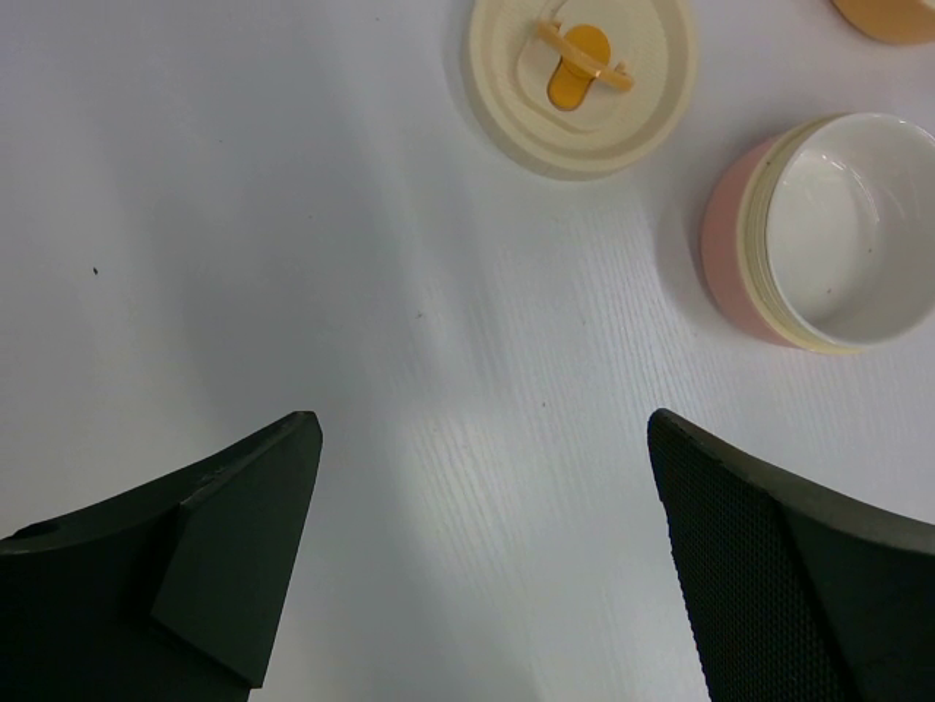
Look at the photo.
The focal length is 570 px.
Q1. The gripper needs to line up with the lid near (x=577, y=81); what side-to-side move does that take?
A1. Should be 46 mm right.

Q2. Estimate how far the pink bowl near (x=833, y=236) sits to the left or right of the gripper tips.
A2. It comes to 190 mm right.

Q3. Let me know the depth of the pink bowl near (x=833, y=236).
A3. It's 303 mm away.

